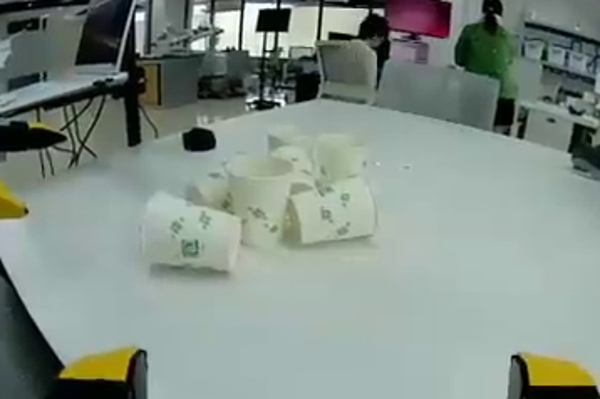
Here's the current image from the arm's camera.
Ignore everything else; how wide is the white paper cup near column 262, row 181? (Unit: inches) The width across the white paper cup near column 262, row 181 works out to 2.2 inches.
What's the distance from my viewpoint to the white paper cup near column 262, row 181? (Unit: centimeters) The distance between the lens and the white paper cup near column 262, row 181 is 33.8 centimeters.
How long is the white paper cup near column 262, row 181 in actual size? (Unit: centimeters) The estimate for the length of the white paper cup near column 262, row 181 is 9.5 centimeters.
